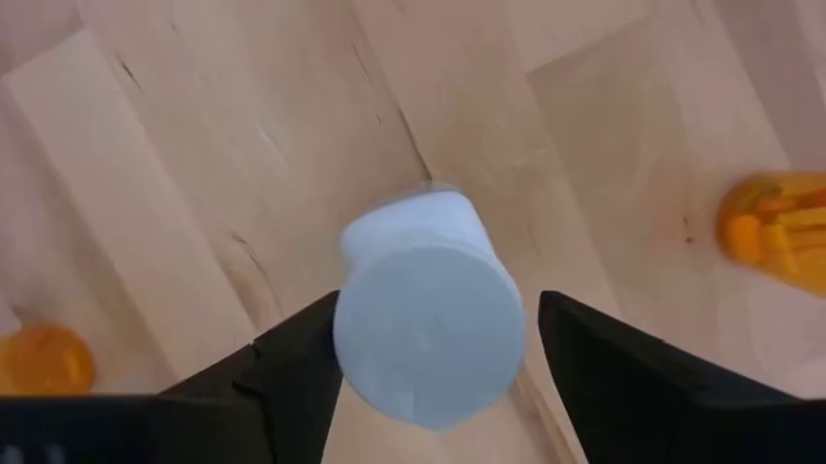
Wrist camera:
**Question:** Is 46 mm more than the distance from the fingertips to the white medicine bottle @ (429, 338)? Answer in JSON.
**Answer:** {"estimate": true}

